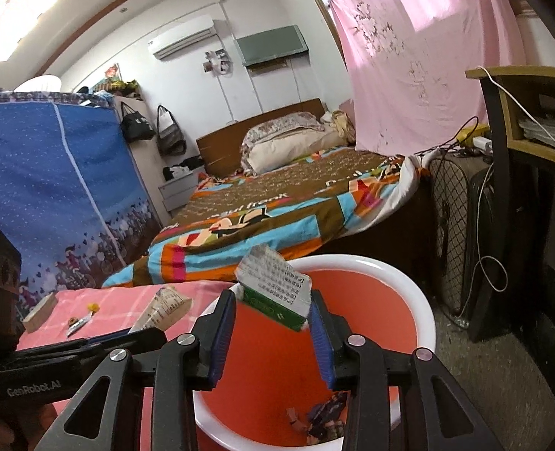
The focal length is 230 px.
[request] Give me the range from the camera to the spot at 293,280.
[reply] 11.7 centimeters.
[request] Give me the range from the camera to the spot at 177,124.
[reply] 227.1 centimeters.
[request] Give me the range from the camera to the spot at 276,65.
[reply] 212.1 centimeters.
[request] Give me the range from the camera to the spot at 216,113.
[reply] 229.0 centimeters.
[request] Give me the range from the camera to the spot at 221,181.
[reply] 215.1 centimeters.
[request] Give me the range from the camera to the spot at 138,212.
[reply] 155.2 centimeters.
